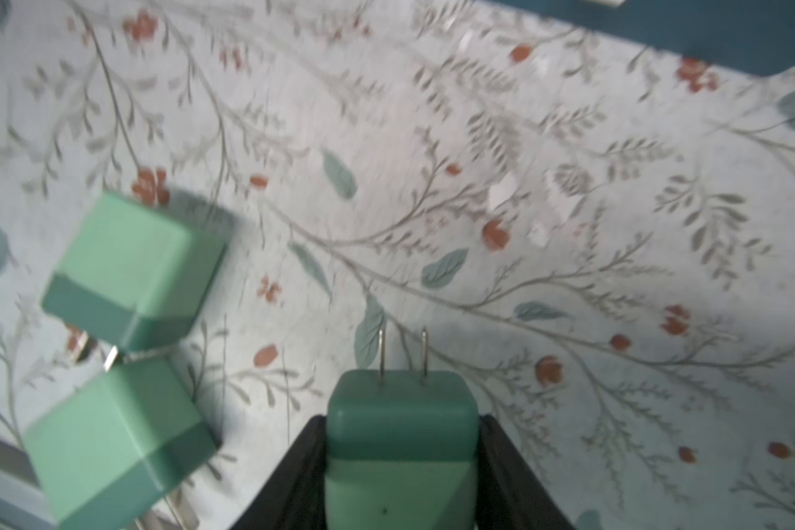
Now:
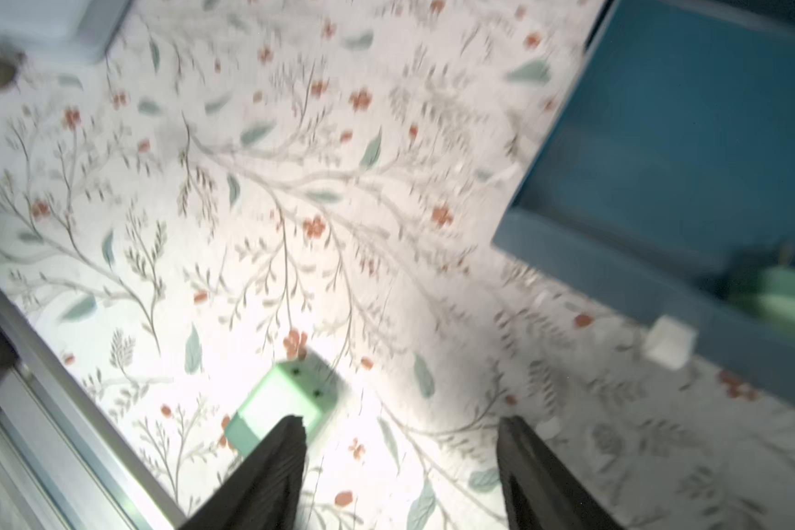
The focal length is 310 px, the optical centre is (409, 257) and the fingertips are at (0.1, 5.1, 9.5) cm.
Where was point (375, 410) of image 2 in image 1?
[283, 236]
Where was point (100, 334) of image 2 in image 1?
out of view
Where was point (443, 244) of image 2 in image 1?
[330, 5]
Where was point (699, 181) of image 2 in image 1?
out of view
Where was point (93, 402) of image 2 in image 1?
out of view
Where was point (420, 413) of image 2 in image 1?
[344, 220]
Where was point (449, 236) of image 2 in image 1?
out of view
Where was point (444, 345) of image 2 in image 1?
[357, 129]
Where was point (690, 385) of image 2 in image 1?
[649, 93]
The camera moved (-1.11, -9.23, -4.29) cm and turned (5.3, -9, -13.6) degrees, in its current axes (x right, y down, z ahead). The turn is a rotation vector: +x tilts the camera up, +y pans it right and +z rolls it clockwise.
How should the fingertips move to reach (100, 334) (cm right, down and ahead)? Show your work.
Match in image 1: out of view, so can't triangulate
Estimated depth ≈ 22.1 cm
Right of the camera ≈ -22.0 cm
Down from the camera ≈ 5.2 cm
From the fingertips = (right, down, depth) − fingertips = (-22.0, 5.2, 22.1) − (0.1, 5.1, 9.5) = (-22.1, 0.1, 12.6) cm
If I closed now, would that point be between the fingertips? no
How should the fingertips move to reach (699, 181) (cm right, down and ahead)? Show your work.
Match in image 1: out of view, so can't triangulate
Estimated depth ≈ 18.7 cm
Right of the camera ≈ 17.6 cm
Down from the camera ≈ -4.3 cm
From the fingertips = (right, down, depth) − fingertips = (17.6, -4.3, 18.7) − (0.1, 5.1, 9.5) = (17.5, -9.4, 9.2) cm
If I closed now, would that point be between the fingertips? no
